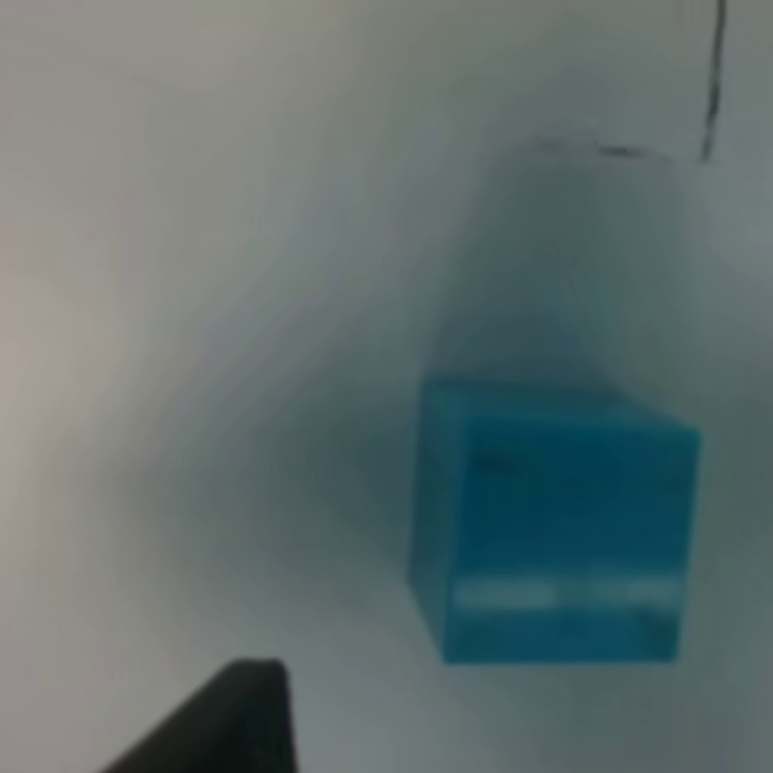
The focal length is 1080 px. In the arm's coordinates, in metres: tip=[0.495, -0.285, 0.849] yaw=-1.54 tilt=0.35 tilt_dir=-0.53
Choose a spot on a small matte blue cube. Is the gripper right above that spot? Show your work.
Small matte blue cube: at (554, 491)
Where the gripper would land: (486, 590)
Error right in the picture: about 0.010 m
Error up in the picture: about 0.016 m
Picture right, in the arm's axes = (cos(yaw), sin(yaw)) = (cos(-1.54), sin(-1.54)) = (0.031, -1.000)
Picture up, in the arm's axes = (-sin(yaw), cos(yaw)) = (1.000, 0.031)
Move = error right * picture right + error up * picture up = 0.010 * (0.031, -1.000) + 0.016 * (1.000, 0.031) = (0.016, -0.010) m
Target = tip + move = (0.495, -0.285) + (0.016, -0.010) = (0.511, -0.295) m
Length of the move = sqrt(0.016^2 + (-0.010)^2) = 0.019 m
Lined up (within 0.02 m)? 0.019 < 0.02, so yes
